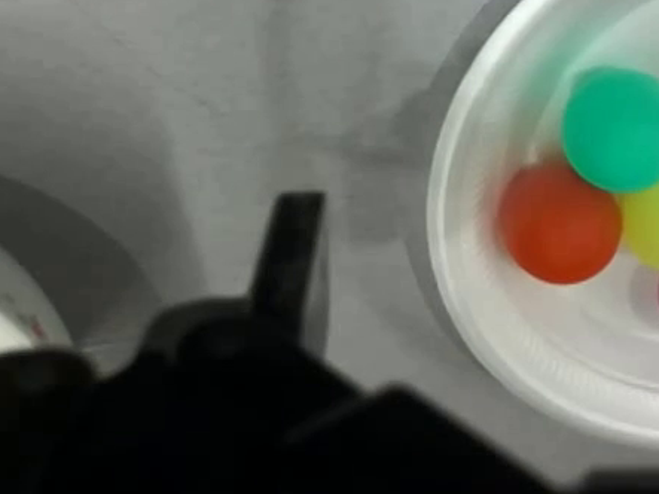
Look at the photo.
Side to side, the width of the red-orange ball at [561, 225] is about 0.04 m.
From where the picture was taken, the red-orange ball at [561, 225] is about 0.35 m away.
